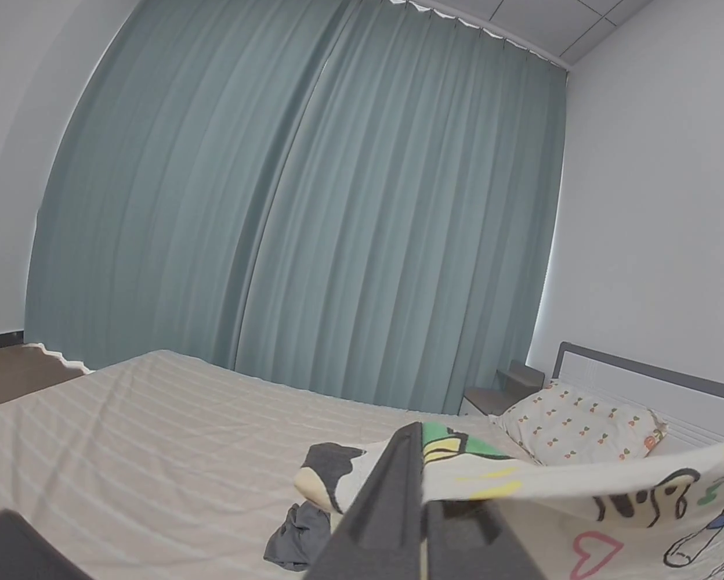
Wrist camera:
1. Find the distance between the point at (x=663, y=57) and the camera. Give it in m. Roughly is fine. Tell me briefly.
Maybe 0.7 m.
2. please estimate depth for the point at (x=254, y=284)
Give it in m. Roughly is fine. Tell me briefly.
About 1.5 m from the camera.
3. 3 m: is the point at (x=574, y=106) farther than that from the camera?
No.
4. From the camera, how far is the point at (x=536, y=357), in m? Roughly is fine. Tell me briefly.
1.6 m or so.
5. How far does the point at (x=449, y=242) sit from the point at (x=395, y=85), in m? Roughly is fine. Tell me briefly.
Around 1.0 m, point to point.
6. If I'm looking through this camera, how far away is the point at (x=449, y=242), in m? Roughly is fine. Tell me briefly.
It's roughly 1.6 m from the lens.
7. What distance is the point at (x=395, y=85) from the camera at, in m? Roughly is fine. Tell me briefly.
Approximately 1.6 m.
8. Estimate the distance from the camera to the point at (x=212, y=116). Give it in m. Roughly is fine. Tell me briefly.
1.5 m or so.
